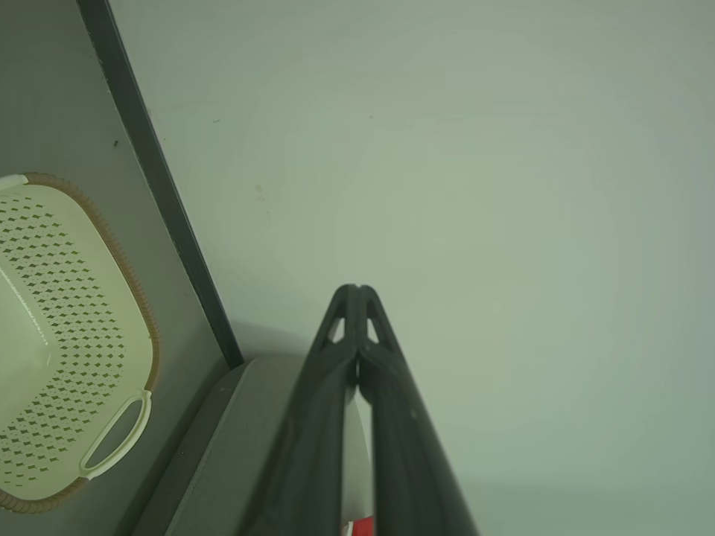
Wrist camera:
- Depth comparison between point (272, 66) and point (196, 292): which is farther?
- Point (196, 292)
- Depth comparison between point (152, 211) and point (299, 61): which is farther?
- Point (152, 211)
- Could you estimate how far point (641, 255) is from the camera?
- 0.618 meters
